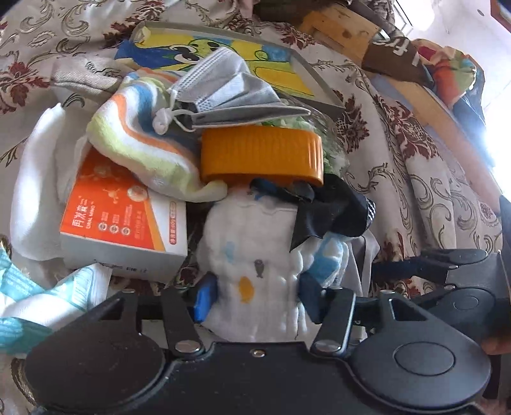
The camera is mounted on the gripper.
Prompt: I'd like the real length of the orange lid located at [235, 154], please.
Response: approx. 9.2 centimetres

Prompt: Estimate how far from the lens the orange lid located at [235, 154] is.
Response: approx. 16.6 centimetres

